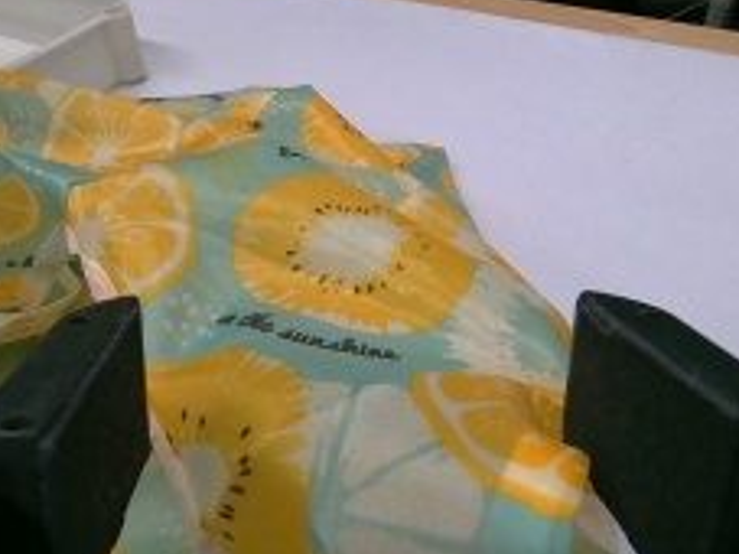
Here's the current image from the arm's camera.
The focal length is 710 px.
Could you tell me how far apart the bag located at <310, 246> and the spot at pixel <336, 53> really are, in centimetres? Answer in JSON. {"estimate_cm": 25.9}
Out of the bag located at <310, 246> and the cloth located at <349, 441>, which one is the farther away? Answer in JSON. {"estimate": "bag"}
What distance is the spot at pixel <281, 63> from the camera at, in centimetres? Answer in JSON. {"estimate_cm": 37.3}
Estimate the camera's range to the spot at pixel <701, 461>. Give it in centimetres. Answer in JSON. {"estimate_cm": 7.2}
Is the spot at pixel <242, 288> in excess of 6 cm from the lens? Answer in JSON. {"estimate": true}
